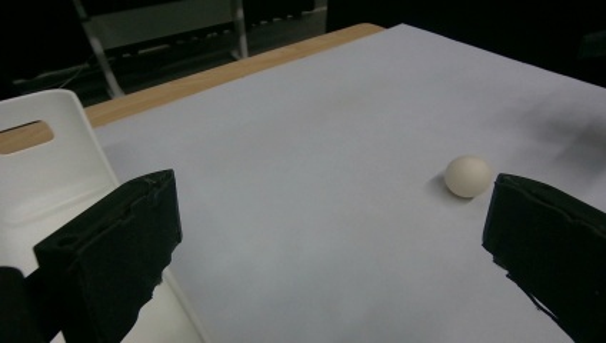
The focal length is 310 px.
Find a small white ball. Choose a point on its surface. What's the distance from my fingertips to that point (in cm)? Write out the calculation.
Where the fingertips would meet: pixel (329, 192), depth ~ 11.4 cm
Small white ball: pixel (468, 175), depth ~ 27.9 cm
Ahead = object depth - fingertip depth = 27.9 - 11.4 = 16.5 cm
Right of the fingertips ~ 13.9 cm
Down from the fingertips ~ -0.4 cm
Straight-line distance = sqrt(ahead**2 + right**2 + down**2) = sqrt(16.5**2 + 13.9**2 + (-0.4)**2) = 21.6 cm
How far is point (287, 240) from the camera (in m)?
0.261
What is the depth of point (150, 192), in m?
0.075
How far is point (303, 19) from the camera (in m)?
2.597
